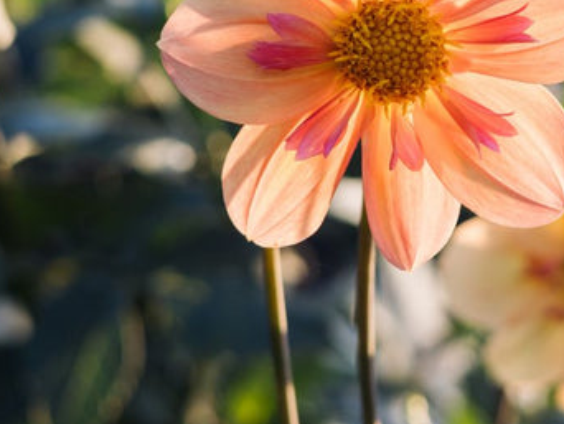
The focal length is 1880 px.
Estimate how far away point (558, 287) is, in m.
0.506
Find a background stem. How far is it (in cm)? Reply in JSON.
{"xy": [368, 380], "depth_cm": 37.0}
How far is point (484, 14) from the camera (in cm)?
37.3
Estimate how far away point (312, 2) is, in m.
0.377
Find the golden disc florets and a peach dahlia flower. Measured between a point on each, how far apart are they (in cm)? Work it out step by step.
Golden disc florets: at (391, 50), depth ≈ 36.3 cm
Peach dahlia flower: at (391, 43), depth ≈ 36.8 cm
Gap in the image plane ≈ 0.1 cm
Depth gap = 36.8 - 36.3 = 0.5 cm
Distance = √(gap in the image plane² + depth gap²) = √(0.1² + 0.5²) = 0.5 cm
